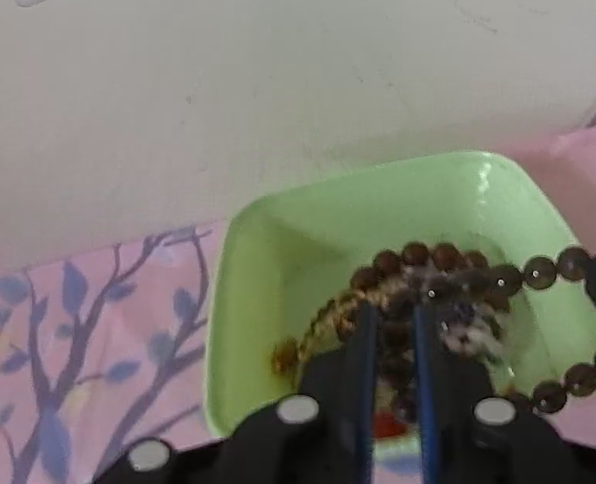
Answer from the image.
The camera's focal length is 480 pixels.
1. The surface at (371, 98) is how far from the surface at (296, 182)? I need it in inches. Format: JSON
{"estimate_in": 3.1}
2. Estimate the camera's range to the surface at (275, 253). I need it in inches. Format: JSON
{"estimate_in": 11.4}
3. Measured from the camera, is the surface at (99, 293) farther than the surface at (70, 92)? Format: JSON
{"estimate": true}
4. Is it the case that the surface at (434, 48) is closer to the camera than the surface at (296, 182)? Format: JSON
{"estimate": true}
5. Compute the depth of the surface at (435, 235) in camera coordinates. I need it in inches. Format: JSON
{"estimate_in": 11.3}
